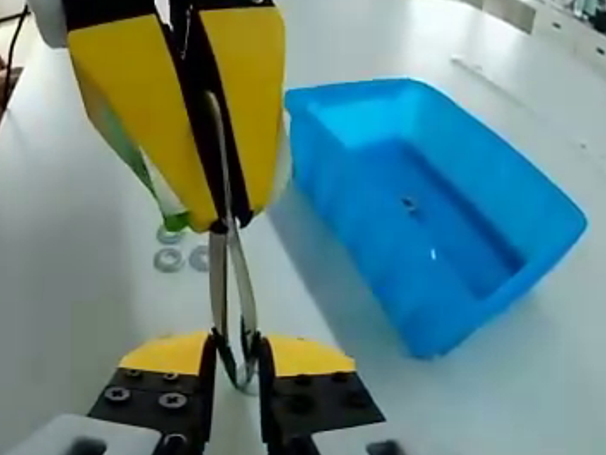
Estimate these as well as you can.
The point at (95,306) appears at a camera distance of 15 cm.
The distance from the camera to the point at (143,368) is 8 cm.
The point at (503,373) appears at a camera distance of 16 cm.
The actual distance between the point at (505,318) and the point at (503,373) is close to 3 cm.
From the viewpoint of this photo, the point at (14,224) is 17 cm away.
